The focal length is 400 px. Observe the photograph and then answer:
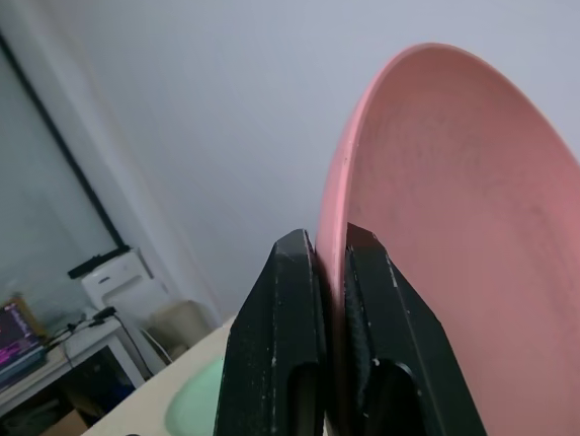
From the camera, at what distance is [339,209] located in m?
0.08

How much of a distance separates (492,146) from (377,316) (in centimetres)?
14.8

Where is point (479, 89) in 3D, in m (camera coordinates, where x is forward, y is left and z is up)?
(0.168, -0.080, 0.054)

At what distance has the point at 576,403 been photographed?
6.04 inches

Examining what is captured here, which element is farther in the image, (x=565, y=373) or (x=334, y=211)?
(x=565, y=373)

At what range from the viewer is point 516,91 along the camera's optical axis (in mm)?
184

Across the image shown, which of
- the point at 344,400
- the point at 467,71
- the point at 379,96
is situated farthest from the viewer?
the point at 467,71

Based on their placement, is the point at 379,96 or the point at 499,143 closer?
the point at 379,96

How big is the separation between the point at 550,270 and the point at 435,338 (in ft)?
0.51

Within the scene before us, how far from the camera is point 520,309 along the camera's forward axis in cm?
16.7

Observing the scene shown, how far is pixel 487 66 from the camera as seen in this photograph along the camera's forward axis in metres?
0.17

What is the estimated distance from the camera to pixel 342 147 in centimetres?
9.1

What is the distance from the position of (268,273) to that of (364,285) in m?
0.02

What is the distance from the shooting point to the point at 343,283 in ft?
0.24

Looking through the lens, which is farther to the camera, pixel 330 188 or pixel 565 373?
pixel 565 373

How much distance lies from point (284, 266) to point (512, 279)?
13.9cm

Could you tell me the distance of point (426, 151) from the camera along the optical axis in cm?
14.9

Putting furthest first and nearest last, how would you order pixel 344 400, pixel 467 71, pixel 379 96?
pixel 467 71 → pixel 379 96 → pixel 344 400

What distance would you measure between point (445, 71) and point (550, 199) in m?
0.09

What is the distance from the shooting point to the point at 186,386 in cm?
59.4

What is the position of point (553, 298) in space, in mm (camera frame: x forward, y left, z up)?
(179, -117, -36)

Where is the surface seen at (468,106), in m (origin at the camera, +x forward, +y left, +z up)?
(0.167, -0.075, 0.046)
